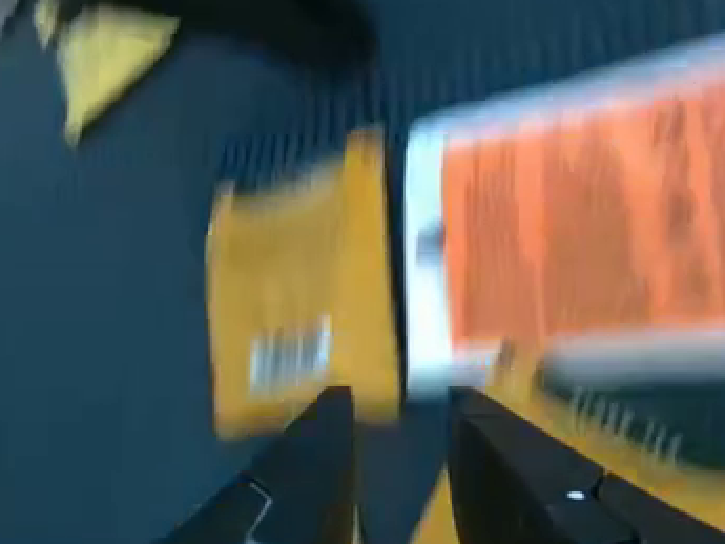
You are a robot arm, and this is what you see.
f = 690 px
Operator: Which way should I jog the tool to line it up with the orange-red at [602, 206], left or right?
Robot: right
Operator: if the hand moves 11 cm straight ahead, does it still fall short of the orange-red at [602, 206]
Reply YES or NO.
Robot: NO.
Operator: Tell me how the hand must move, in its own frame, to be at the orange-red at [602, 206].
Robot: Right by 4.6 cm, up by 2.3 cm, forward by 5.5 cm.
